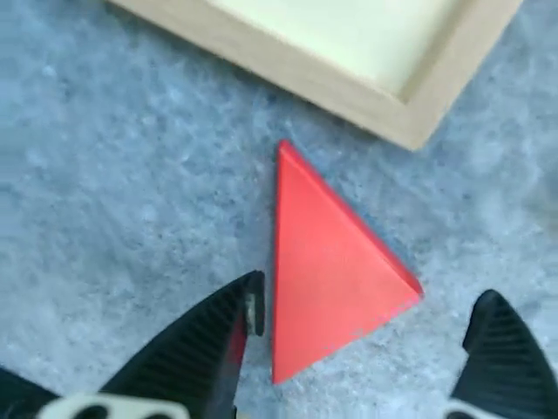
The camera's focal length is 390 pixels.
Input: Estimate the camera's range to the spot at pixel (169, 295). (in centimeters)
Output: approx. 14.0 cm
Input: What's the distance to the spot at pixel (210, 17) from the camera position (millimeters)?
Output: approx. 88 mm
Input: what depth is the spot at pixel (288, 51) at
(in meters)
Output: approx. 0.091 m
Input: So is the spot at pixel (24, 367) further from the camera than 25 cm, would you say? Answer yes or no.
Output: no
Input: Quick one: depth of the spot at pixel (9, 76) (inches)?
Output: approx. 4.1 in
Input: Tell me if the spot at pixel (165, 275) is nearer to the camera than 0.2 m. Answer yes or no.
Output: yes
